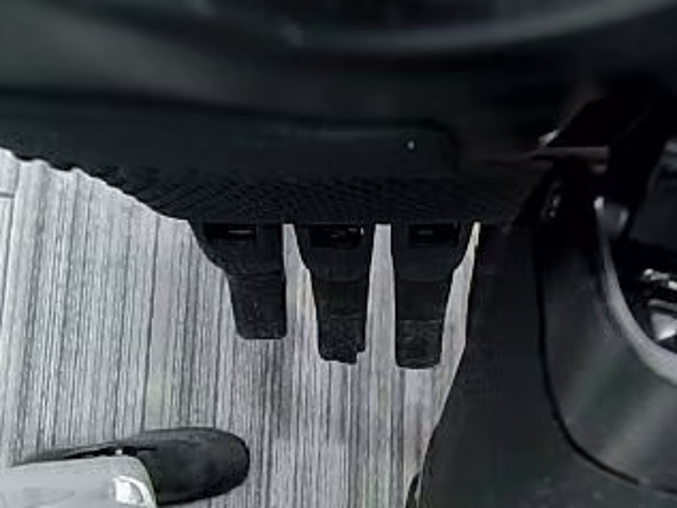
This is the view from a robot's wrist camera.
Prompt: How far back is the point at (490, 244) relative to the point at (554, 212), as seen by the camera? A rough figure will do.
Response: approximately 21 millimetres

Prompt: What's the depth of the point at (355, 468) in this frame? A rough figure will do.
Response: approximately 611 millimetres

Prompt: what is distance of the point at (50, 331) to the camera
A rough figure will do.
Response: approximately 576 millimetres

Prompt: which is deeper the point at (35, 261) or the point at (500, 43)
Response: the point at (35, 261)

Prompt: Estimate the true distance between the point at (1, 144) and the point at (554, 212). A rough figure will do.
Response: approximately 51 millimetres

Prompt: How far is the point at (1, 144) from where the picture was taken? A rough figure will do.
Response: approximately 65 millimetres

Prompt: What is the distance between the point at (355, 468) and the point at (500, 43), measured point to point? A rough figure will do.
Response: approximately 606 millimetres

